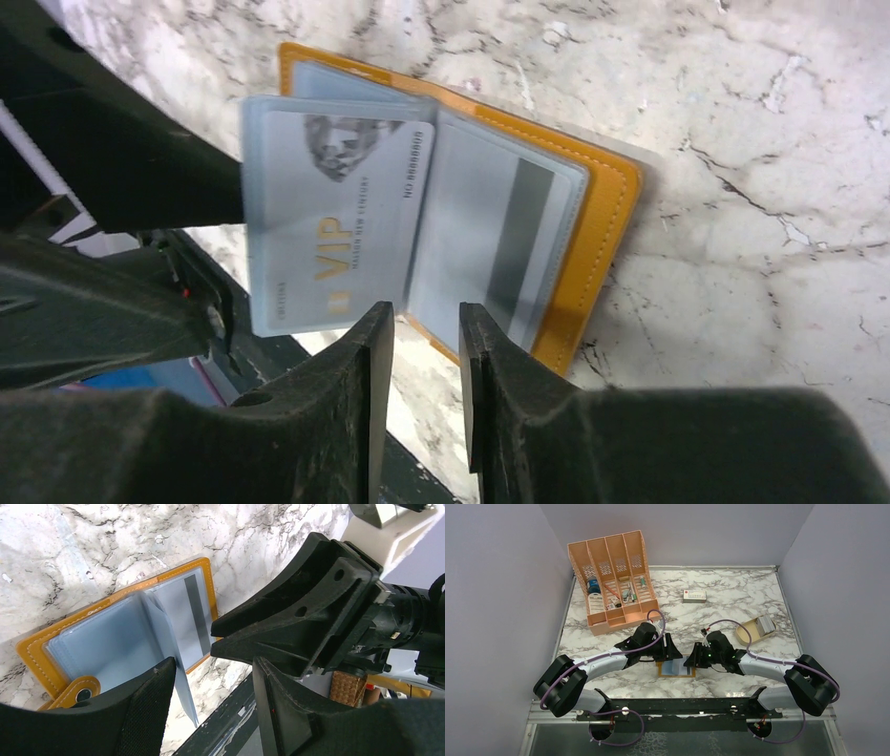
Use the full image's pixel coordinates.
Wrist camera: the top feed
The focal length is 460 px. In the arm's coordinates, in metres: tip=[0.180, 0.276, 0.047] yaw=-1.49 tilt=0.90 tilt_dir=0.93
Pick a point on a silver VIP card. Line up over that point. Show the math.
Silver VIP card: at (336, 226)
Going straight down, the gripper lands at: (477, 288)
Gap right in the picture ≈ -0.037 m
Gap up in the picture ≈ 0.023 m
Picture right, in the arm's axes = (cos(yaw), sin(yaw)) = (cos(-1.49), sin(-1.49)) = (0.081, -0.997)
Picture up, in the arm's axes = (-sin(yaw), cos(yaw)) = (0.997, 0.081)
Move = gap right × picture right + gap up × picture up = -0.037 × (0.081, -0.997) + 0.023 × (0.997, 0.081) = (0.020, 0.039) m
Goal = tip + move = (0.180, 0.276) + (0.020, 0.039) = (0.200, 0.315) m
Length of the move = √(0.020² + 0.039²) = 0.044 m
Lined up to begin with (within 0.02 m)? 0.044 ≥ 0.02, so no
